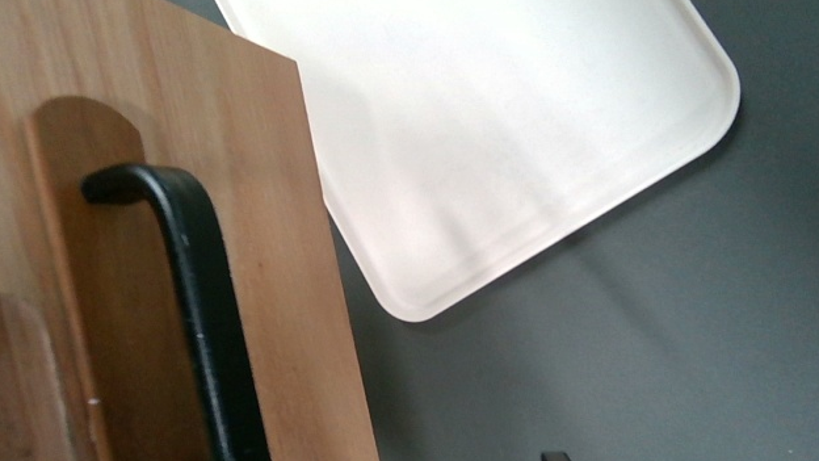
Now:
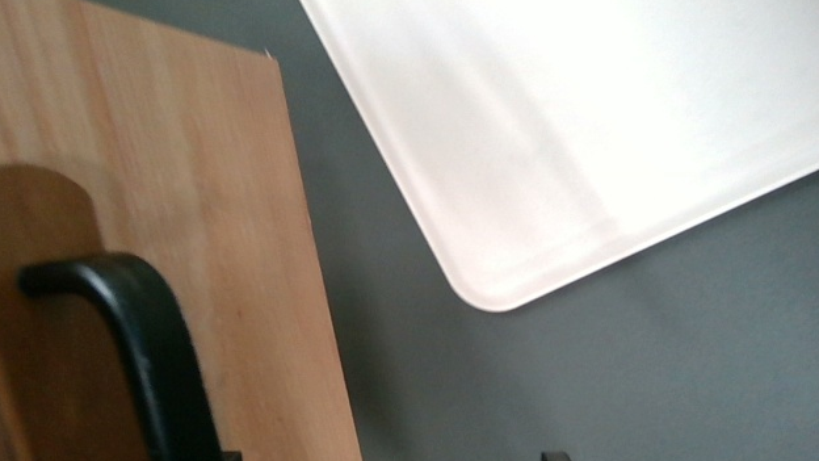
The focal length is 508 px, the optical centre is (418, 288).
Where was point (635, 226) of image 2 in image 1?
[528, 239]
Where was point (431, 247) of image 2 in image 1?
[362, 268]
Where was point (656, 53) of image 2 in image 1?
[530, 92]
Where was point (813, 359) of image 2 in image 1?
[687, 350]
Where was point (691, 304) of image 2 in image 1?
[581, 306]
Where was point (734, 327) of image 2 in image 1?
[619, 325]
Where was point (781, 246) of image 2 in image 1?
[648, 249]
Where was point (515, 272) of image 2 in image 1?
[432, 286]
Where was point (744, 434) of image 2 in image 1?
[639, 425]
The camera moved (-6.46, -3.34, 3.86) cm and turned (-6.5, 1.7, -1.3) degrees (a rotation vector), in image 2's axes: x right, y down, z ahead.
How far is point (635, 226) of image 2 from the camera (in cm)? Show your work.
Match in image 1: (528, 239)
Lens distortion: small
With the camera's turn undone = (528, 239) rotated by (6.5, -1.7, 1.3) degrees = (516, 183)
Shift in x = 516 − 635 = -119 px
Pixels from centre = 516 − 418 = 98 px
Depth = (focal length × move right − pixels from centre × move ahead) ÷ shift = (508 × (-6.46) − 98 × 3.86) ÷ (-119) = (-3281.68 − 378.28) ÷ (-119) = -3659.96 ÷ (-119) = 30.8 cm
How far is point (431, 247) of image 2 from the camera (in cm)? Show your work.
Match in image 1: (362, 268)
Lens distortion: small
With the camera's turn undone = (362, 268) rotated by (6.5, -1.7, 1.3) degrees = (347, 208)
Shift in x = 347 − 431 = -84 px
Pixels from centre = 347 − 418 = -71 px
Depth = (focal length × move right − pixels from centre × move ahead) ÷ shift = (508 × (-6.46) − (-71) × 3.86) ÷ (-84) = (-3281.68 − (-274.06)) ÷ (-84) = -3007.62 ÷ (-84) = 35.8 cm
